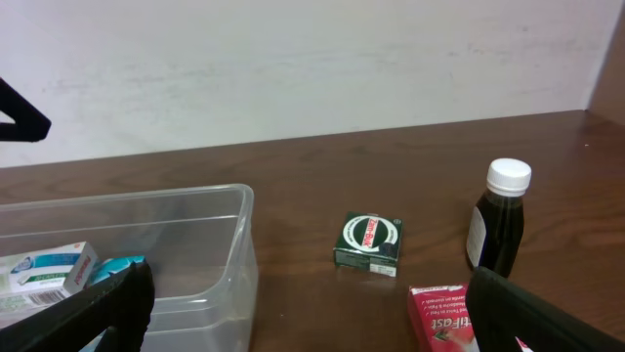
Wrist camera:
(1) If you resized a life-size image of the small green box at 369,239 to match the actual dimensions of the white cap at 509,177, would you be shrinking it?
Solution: yes
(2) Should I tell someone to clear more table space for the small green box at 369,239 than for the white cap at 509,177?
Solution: yes
